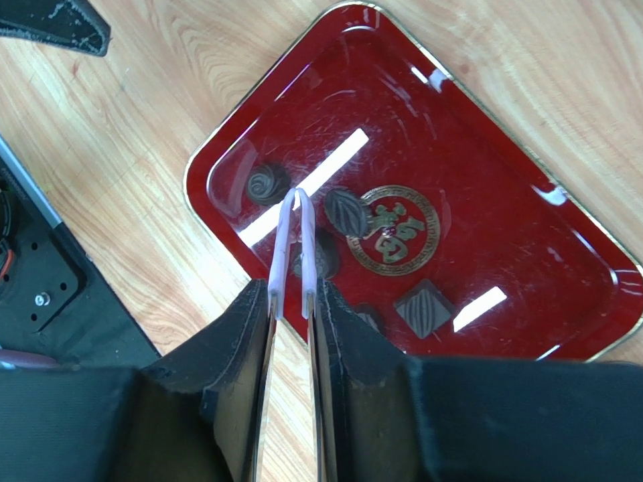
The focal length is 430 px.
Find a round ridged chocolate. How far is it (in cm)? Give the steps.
Location: (269, 181)
Endpoints: (247, 184), (290, 184)
Apparent size = 290 - 247 = 43 px
Physical size ~ 2.8 cm
Distance from the camera = focal length * physical size / apparent size = 430 * 2.8 / 43 = 28.0 cm
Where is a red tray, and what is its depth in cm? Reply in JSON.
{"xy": [358, 114], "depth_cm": 26.4}
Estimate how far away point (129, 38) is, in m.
0.307
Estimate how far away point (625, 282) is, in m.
0.230
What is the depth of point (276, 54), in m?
0.278
